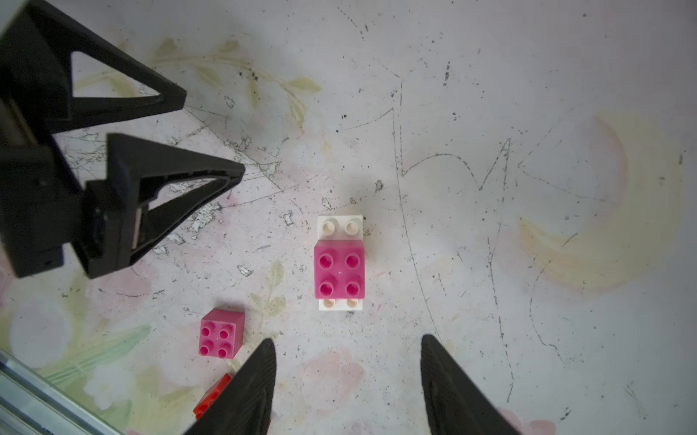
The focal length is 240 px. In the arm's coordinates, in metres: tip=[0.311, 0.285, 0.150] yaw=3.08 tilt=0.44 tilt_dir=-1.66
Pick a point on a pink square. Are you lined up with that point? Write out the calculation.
Pink square: at (338, 270)
Going straight down, the gripper lands at: (345, 300)
Gap right in the picture ≈ -0.004 m
Gap up in the picture ≈ 0.017 m
Picture right, in the arm's axes = (cos(yaw), sin(yaw)) = (cos(3.08), sin(3.08)) = (-0.998, 0.062)
Picture up, in the arm's axes = (-sin(yaw), cos(yaw)) = (-0.062, -0.998)
Move = gap right · picture right + gap up · picture up = -0.004 · (-0.998, 0.062) + 0.017 · (-0.062, -0.998) = (0.003, -0.017) m
New position = tip + move = (0.311, 0.285) + (0.003, -0.017) = (0.314, 0.268) m
Length of the move = √(0.003² + (-0.017)²) = 0.017 m
Lined up (within 0.02 m)? 0.017 < 0.02, so yes
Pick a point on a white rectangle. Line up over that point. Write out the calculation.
White rectangle: at (340, 225)
Going straight down, the gripper lands at: (345, 300)
Gap right in the picture ≈ -0.004 m
Gap up in the picture ≈ 0.041 m
Picture right, in the arm's axes = (cos(yaw), sin(yaw)) = (cos(3.08), sin(3.08)) = (-0.998, 0.062)
Picture up, in the arm's axes = (-sin(yaw), cos(yaw)) = (-0.062, -0.998)
Move = gap right · picture right + gap up · picture up = -0.004 · (-0.998, 0.062) + 0.041 · (-0.062, -0.998) = (0.001, -0.041) m
New position = tip + move = (0.311, 0.285) + (0.001, -0.041) = (0.312, 0.244) m
Length of the move = √(0.001² + (-0.041)²) = 0.041 m
Already lined up (within 0.02 m)? 0.041 ≥ 0.02, so no
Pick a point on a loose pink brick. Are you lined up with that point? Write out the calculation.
Loose pink brick: at (220, 333)
Going straight down, the gripper lands at: (345, 300)
Gap right in the picture ≈ -0.108 m
Gap up in the picture ≈ -0.052 m
Picture right, in the arm's axes = (cos(yaw), sin(yaw)) = (cos(3.08), sin(3.08)) = (-0.998, 0.062)
Picture up, in the arm's axes = (-sin(yaw), cos(yaw)) = (-0.062, -0.998)
Move = gap right · picture right + gap up · picture up = -0.108 · (-0.998, 0.062) + (-0.052) · (-0.062, -0.998) = (0.111, 0.045) m
New position = tip + move = (0.311, 0.285) + (0.111, 0.045) = (0.422, 0.330) m
Length of the move = √(0.111² + 0.045²) = 0.120 m
Lined up (within 0.02 m)? 0.120 ≥ 0.02, so no
